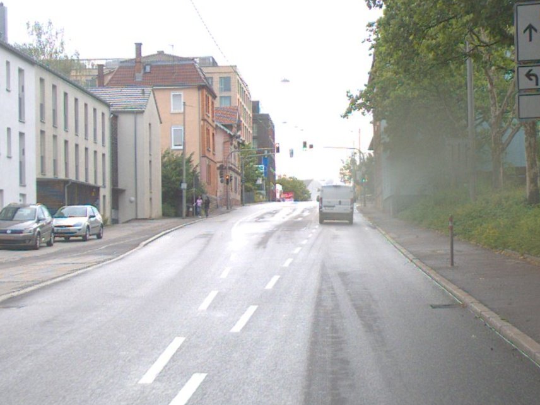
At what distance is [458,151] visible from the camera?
4559 centimetres

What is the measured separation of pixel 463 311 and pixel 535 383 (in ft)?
17.8

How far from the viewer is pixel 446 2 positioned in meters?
22.7

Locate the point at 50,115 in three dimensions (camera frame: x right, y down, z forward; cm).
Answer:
(-1216, -462, 5790)

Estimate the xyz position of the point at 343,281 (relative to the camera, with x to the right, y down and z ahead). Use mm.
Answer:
(1412, 1433, 19478)

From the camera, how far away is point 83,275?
70.7 ft

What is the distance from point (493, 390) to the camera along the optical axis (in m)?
8.30

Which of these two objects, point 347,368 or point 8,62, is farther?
point 8,62

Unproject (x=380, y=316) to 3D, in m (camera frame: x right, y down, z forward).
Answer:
(1.48, 1.46, 13.57)

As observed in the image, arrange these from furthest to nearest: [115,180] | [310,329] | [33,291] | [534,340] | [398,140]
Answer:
1. [115,180]
2. [398,140]
3. [33,291]
4. [310,329]
5. [534,340]

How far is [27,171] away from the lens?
47.0 m

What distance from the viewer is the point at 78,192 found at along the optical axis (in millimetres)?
56092

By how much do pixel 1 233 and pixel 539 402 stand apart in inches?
1239

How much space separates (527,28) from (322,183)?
134ft

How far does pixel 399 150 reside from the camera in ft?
228

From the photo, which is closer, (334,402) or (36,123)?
(334,402)

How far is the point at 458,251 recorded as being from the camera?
27084 mm

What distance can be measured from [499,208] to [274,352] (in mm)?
25545

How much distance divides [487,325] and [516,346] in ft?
5.04

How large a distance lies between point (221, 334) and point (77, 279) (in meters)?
9.36

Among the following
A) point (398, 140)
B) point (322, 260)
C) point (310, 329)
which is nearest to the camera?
point (310, 329)

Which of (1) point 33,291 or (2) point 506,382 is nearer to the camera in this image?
(2) point 506,382

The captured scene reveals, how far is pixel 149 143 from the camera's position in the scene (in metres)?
78.3
